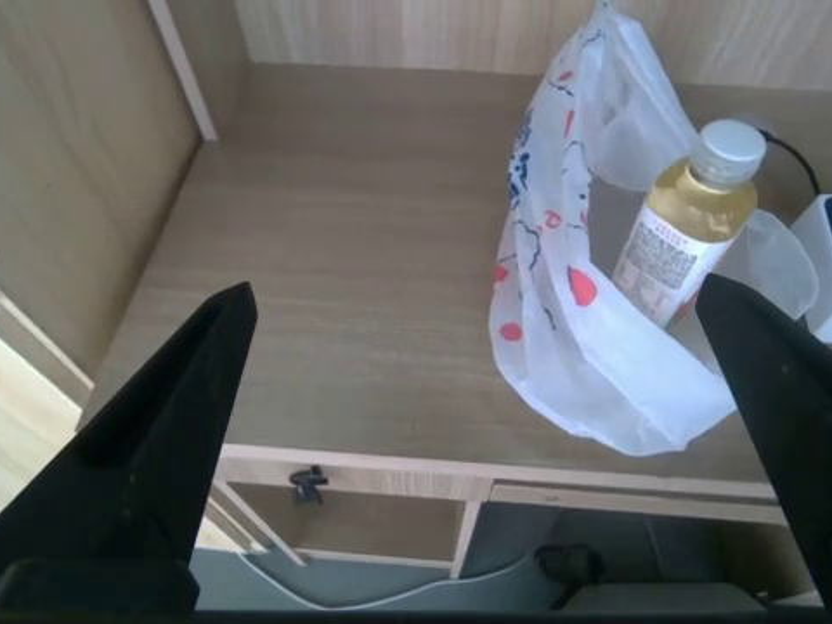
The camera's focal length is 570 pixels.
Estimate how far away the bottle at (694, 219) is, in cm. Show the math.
True size ≈ 6.0 cm
Opposite edges: (651, 191), (731, 243)
Size in the image = √((731 - 651)² + (243 - 191)²) = 95 px
Distance = focal length × true size / size in the image = 570 × 6.0 / 95 = 36.0 cm
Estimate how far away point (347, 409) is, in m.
0.428
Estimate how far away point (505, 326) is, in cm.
42.6
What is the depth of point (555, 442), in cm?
41.6
